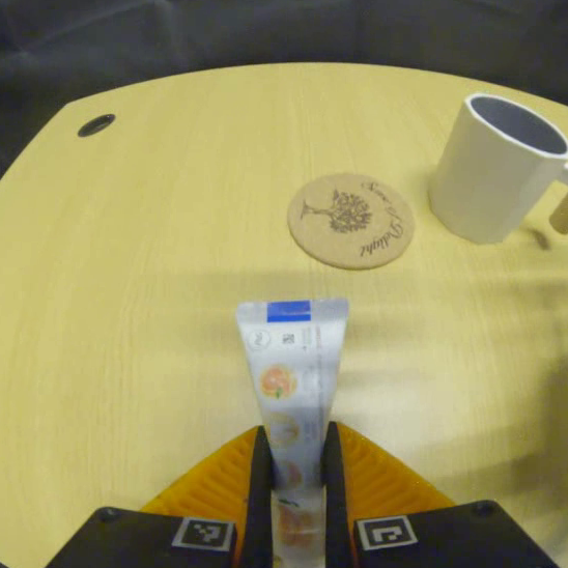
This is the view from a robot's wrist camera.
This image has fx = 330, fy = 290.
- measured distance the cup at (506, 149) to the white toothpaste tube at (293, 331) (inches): 7.0
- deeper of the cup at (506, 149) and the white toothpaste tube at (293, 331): cup
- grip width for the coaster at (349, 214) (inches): 3.8
